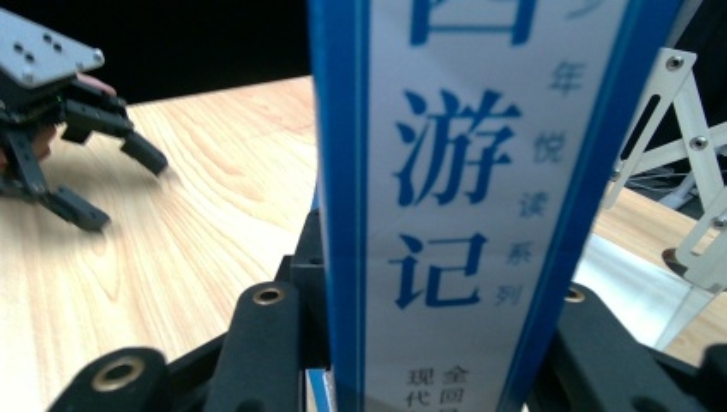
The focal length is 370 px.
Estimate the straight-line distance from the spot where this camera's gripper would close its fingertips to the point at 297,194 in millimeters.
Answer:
251

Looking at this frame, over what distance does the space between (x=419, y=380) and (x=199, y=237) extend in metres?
0.27

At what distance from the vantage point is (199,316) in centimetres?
23.9

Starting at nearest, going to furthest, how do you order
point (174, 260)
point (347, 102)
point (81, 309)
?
point (347, 102) < point (81, 309) < point (174, 260)

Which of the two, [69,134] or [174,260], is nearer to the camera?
[174,260]

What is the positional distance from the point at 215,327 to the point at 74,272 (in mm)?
116

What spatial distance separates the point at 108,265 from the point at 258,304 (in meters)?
0.26

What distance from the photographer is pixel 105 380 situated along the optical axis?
55mm

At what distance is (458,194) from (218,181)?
349 mm

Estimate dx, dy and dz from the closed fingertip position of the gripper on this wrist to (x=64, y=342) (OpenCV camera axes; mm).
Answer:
(-184, 74, 105)

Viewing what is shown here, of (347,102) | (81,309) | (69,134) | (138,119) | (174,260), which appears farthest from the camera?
(138,119)

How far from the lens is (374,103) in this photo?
0.04 metres

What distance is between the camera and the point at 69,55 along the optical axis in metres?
0.27

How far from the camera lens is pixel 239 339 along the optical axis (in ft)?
0.20

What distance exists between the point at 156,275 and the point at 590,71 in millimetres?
288

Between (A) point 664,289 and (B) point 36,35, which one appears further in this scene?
(A) point 664,289

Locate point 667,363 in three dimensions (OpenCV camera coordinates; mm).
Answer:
(52, 27, 64)

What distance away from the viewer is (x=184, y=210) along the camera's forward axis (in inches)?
12.68

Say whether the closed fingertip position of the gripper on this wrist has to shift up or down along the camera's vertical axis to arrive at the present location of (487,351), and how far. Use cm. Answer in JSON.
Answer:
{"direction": "down", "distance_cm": 1.7}

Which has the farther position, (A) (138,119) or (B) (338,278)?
(A) (138,119)

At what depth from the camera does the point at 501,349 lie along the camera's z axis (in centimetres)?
6.1

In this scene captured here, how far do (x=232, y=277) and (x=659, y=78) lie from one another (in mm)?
337

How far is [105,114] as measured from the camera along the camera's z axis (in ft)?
1.02

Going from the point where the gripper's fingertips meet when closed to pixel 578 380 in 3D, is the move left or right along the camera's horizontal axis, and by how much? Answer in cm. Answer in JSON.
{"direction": "right", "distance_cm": 2.3}

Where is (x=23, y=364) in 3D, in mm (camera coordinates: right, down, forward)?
(-188, 88, 205)

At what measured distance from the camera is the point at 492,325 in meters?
0.06

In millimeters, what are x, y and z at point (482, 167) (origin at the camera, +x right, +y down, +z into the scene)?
(14, -5, 45)
